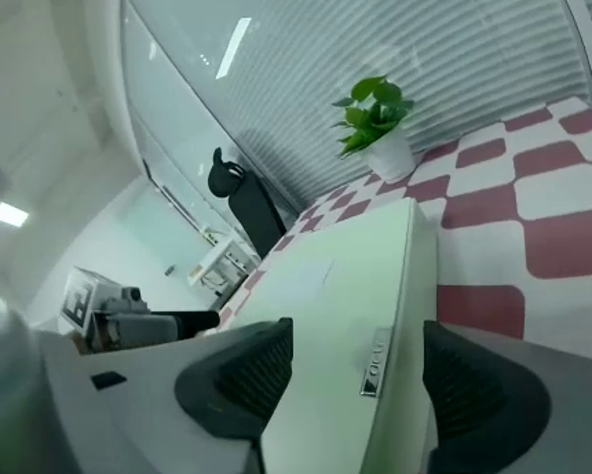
**Could you work out the distance between pixel (265,376) and pixel (493,292)? (Unit: m) Roughly is fine.**
I get 0.16 m.

**Along the viewing direction, how far away is pixel (493,292)? (Unit: m) Roughly is fine.**
Close to 0.11 m.

**distance camera pixel (479,95)
(Unit: m) Roughly is fine.**
Roughly 0.25 m.

**i need the depth for pixel (485,48)
(Unit: m) Roughly is fine.**
Around 0.19 m.

**Is pixel (420,261) out past 0.09 m from the camera? Yes or no?**
Yes.

